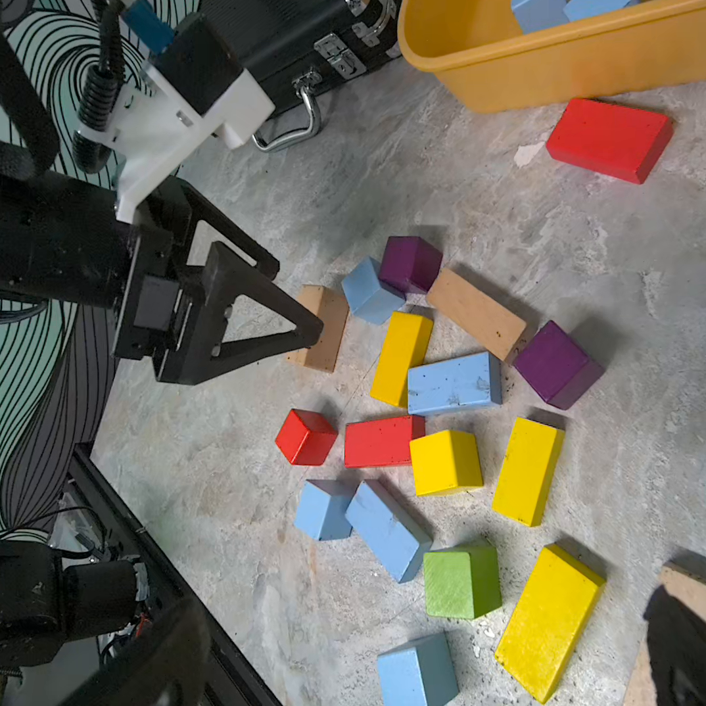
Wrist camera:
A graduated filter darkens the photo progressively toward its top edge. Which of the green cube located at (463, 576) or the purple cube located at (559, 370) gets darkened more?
the purple cube
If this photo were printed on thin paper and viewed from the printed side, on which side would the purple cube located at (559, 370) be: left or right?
right
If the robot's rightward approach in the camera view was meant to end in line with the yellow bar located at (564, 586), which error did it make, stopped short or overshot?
stopped short
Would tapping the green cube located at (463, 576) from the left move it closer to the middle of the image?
no
